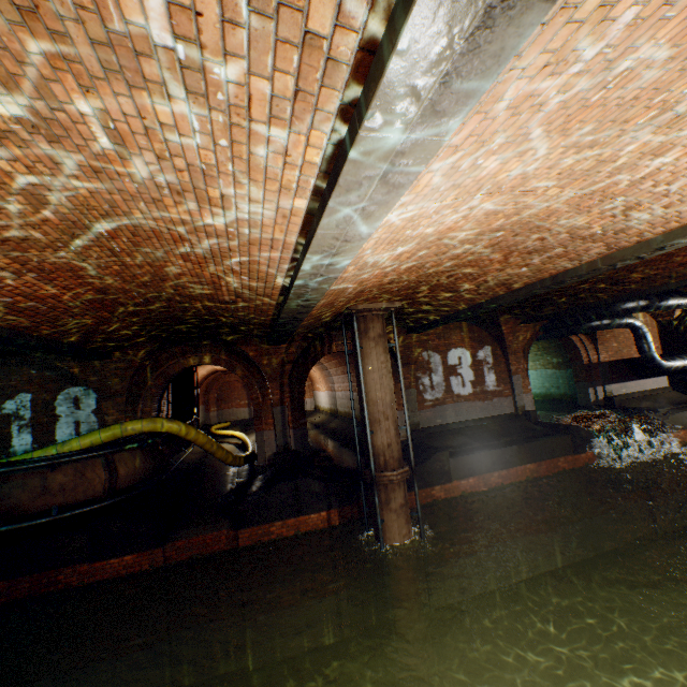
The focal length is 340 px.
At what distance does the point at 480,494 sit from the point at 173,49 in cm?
1273

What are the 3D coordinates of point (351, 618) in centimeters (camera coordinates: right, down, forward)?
(23, 782, 975)

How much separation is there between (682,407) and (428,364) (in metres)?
11.5

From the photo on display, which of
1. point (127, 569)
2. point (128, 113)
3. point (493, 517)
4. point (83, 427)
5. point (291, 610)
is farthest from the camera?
point (493, 517)

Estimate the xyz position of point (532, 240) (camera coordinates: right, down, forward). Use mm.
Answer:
(2919, -1580, 5293)

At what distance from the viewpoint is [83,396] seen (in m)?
10.7

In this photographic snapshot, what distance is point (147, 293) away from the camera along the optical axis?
230 inches

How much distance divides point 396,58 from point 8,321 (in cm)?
690

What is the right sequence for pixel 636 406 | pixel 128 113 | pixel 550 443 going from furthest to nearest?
1. pixel 636 406
2. pixel 550 443
3. pixel 128 113

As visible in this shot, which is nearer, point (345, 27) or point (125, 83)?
point (345, 27)

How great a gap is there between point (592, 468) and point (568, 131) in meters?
13.8

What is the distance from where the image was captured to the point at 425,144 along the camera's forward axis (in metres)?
2.06

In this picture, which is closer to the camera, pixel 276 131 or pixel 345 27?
pixel 345 27

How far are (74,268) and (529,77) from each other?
5199mm

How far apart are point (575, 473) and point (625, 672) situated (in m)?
5.34

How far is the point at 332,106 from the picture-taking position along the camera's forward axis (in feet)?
6.29

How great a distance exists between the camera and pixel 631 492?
43.3 feet

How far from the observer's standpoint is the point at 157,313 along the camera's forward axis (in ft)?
24.0

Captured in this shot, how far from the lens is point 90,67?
1.80 metres

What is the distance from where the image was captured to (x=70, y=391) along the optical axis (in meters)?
10.6

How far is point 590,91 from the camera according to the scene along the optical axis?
91.7 inches

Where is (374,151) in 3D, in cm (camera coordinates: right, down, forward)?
(19, -116, 208)
